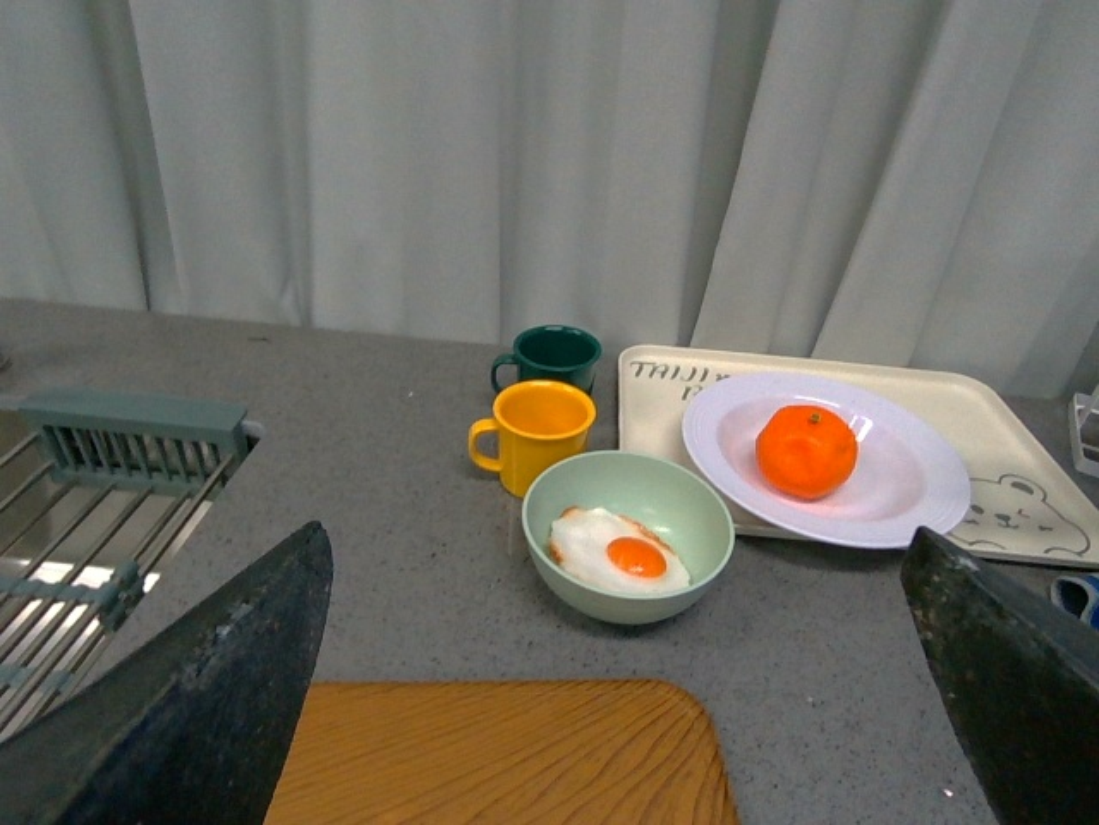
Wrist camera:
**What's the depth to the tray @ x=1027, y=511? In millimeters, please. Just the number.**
560

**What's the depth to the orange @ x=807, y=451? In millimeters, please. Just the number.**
518

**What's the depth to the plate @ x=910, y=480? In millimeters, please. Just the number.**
565

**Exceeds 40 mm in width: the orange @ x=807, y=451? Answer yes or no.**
Yes

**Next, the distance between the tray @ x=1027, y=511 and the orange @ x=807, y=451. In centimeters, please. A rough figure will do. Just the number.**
21

